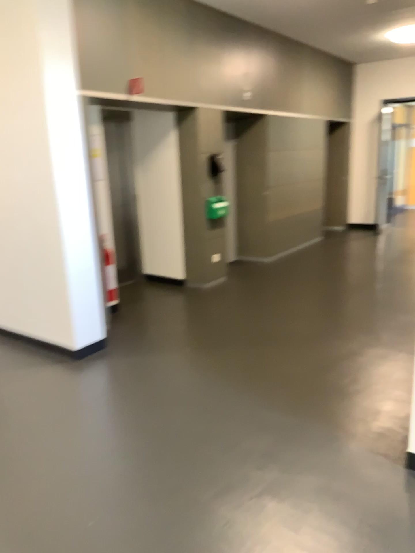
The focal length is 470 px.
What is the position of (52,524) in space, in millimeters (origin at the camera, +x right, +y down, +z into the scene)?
(-679, 1117, 2047)

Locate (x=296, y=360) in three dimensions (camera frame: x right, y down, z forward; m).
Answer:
(0.69, 0.69, 3.58)

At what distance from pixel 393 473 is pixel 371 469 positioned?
0.33 ft

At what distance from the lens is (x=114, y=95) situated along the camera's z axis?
4078 millimetres

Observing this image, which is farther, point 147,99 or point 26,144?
point 147,99

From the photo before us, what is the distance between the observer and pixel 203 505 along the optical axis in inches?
83.4

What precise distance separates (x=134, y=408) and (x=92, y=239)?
1.62 metres

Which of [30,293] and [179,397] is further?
[30,293]

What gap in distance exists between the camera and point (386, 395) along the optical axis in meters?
3.02

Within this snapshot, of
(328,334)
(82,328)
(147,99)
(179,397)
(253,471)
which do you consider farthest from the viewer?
(147,99)

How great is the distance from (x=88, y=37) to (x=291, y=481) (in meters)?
3.67

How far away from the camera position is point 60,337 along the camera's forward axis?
3816 mm

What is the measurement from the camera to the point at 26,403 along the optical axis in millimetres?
3102

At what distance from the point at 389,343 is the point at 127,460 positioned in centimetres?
240

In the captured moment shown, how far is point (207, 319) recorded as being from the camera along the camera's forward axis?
15.1ft

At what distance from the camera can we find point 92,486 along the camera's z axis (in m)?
2.28

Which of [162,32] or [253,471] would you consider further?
[162,32]

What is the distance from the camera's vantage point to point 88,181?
3998mm

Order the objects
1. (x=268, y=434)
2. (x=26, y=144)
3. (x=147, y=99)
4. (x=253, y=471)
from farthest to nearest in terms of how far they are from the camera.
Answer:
(x=147, y=99) → (x=26, y=144) → (x=268, y=434) → (x=253, y=471)

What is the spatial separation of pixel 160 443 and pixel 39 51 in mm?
2726

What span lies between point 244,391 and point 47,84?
8.35ft

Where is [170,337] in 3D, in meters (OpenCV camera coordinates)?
(-0.32, 0.60, 4.19)

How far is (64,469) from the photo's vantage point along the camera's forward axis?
2418mm
